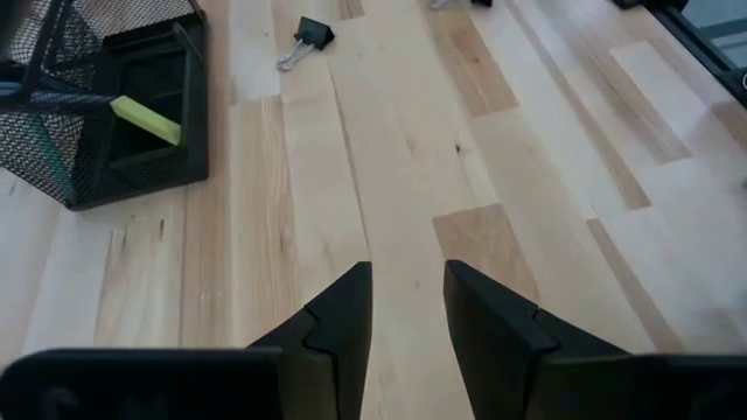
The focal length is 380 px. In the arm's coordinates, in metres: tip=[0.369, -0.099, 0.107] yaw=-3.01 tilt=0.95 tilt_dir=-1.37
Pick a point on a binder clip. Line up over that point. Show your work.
Binder clip: at (306, 36)
Where the gripper would land: (415, 365)
Error right in the picture ≈ -0.081 m
Error up in the picture ≈ 0.279 m
Picture right, in the arm's axes = (cos(yaw), sin(yaw)) = (cos(-3.01), sin(-3.01)) = (-0.991, -0.131)
Picture up, in the arm's axes = (-sin(yaw), cos(yaw)) = (0.131, -0.991)
Move = error right · picture right + error up · picture up = -0.081 · (-0.991, -0.131) + 0.279 · (0.131, -0.991) = (0.117, -0.266) m
Target = tip + move = (0.369, -0.099) + (0.117, -0.266) = (0.486, -0.365) m
Distance to move = √(0.117² + (-0.266)²) = 0.291 m
Already lined up (within 0.02 m)? 0.291 ≥ 0.02, so no
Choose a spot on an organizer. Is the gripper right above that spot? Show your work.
Organizer: at (111, 99)
Where the gripper would land: (415, 365)
Error right in the picture ≈ -0.206 m
Error up in the picture ≈ 0.173 m
Picture right, in the arm's axes = (cos(yaw), sin(yaw)) = (cos(-3.01), sin(-3.01)) = (-0.991, -0.131)
Picture up, in the arm's axes = (-sin(yaw), cos(yaw)) = (0.131, -0.991)
Move = error right · picture right + error up · picture up = -0.206 · (-0.991, -0.131) + 0.173 · (0.131, -0.991) = (0.227, -0.144) m
Target = tip + move = (0.369, -0.099) + (0.227, -0.144) = (0.596, -0.243) m
Distance to move = √(0.227² + (-0.144)²) = 0.269 m
Lined up (within 0.02 m)? 0.269 ≥ 0.02, so no
